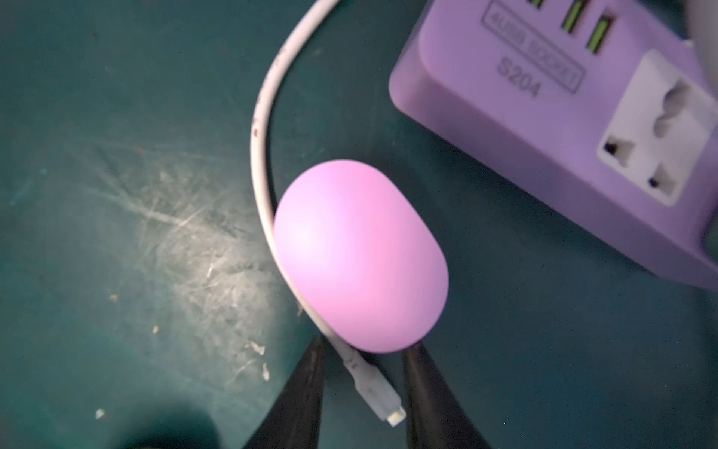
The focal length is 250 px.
**Looking down the gripper's axis, how far ahead of the tips is the power strip (m)?**
0.020

**Vertical misalignment, gripper frame, to the power strip: how much and which way (m)? Use signs: + is down.**
-0.084

**Quick one: lateral offset from the jaws to the power strip (m)? Count left as positive.**
-0.061

